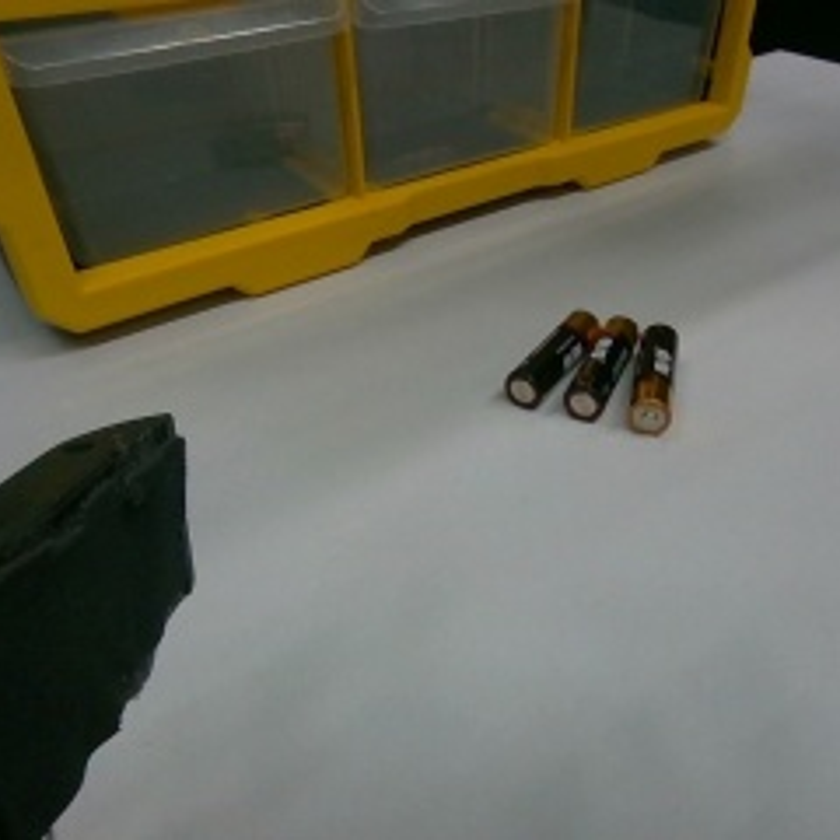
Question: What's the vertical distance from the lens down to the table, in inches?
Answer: 6.3

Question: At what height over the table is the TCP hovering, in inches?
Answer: 3.3

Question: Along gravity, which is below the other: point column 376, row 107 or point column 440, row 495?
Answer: point column 440, row 495

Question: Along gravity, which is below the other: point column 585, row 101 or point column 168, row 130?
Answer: point column 585, row 101

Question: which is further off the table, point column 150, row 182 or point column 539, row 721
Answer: point column 150, row 182

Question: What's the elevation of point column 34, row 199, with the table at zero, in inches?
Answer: 2.3

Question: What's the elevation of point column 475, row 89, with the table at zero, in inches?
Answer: 2.3

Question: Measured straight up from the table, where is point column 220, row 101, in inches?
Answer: 2.9

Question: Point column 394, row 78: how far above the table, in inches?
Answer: 2.8

